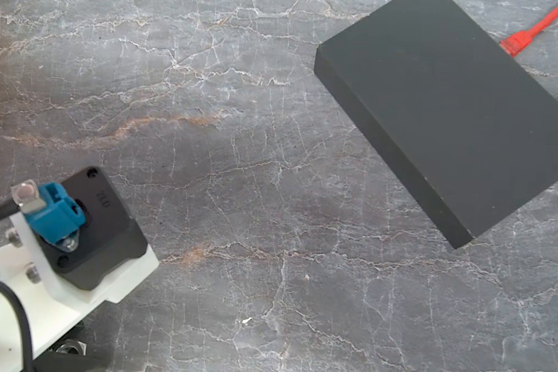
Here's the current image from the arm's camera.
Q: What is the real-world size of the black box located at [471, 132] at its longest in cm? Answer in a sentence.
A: The longest visible dimension of the black box located at [471, 132] is 15.8 centimetres.
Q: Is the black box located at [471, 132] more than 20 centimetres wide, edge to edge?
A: no
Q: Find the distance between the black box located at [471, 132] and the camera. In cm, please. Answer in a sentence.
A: The camera is separated from the black box located at [471, 132] by 23.5 centimetres.
